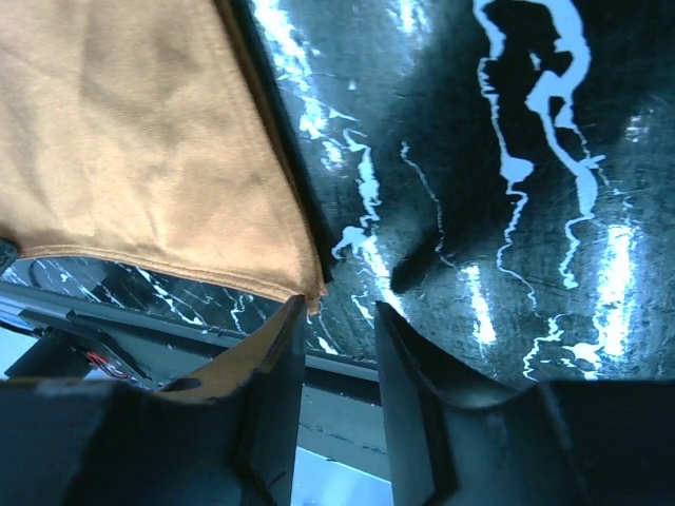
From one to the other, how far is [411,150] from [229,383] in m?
0.070

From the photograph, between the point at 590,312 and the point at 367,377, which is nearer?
the point at 590,312

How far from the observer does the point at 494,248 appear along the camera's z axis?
11.5 centimetres

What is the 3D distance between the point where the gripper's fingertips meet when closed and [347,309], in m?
0.023

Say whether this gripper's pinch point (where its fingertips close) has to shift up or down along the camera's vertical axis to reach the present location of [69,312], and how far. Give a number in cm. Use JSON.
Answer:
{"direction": "down", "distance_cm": 3.5}

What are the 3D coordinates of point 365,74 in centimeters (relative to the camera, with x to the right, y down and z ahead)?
(0.5, -4.3, 9.6)

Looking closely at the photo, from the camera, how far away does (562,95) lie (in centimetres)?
8.1

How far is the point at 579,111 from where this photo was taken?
0.266 feet

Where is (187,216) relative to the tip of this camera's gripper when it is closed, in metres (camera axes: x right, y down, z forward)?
(-0.062, -0.036, 0.021)

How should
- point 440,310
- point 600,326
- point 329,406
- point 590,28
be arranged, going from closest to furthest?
point 590,28
point 600,326
point 440,310
point 329,406

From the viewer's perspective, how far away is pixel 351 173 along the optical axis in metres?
0.119

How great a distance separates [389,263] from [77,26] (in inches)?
4.74

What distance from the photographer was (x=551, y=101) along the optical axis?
8.2 cm

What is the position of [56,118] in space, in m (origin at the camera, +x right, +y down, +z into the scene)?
(-0.115, -0.056, 0.164)

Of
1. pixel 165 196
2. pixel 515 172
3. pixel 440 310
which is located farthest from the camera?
pixel 165 196

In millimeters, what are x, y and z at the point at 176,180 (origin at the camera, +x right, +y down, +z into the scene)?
(-63, -29, 156)

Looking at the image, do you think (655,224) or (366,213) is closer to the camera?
(655,224)

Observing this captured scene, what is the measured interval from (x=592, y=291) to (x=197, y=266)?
0.161m

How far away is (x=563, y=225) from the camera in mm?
100

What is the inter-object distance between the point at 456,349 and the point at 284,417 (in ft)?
0.275

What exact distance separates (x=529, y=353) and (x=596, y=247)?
5.3 cm

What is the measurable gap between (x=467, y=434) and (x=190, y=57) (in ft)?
0.376

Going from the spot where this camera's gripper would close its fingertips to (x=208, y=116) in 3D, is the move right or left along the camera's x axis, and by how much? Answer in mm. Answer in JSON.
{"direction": "left", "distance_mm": 39}

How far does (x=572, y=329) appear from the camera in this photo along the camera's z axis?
0.123m

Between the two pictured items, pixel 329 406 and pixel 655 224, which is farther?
pixel 329 406

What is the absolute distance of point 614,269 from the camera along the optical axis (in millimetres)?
103

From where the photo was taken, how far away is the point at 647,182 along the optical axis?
8.5 cm
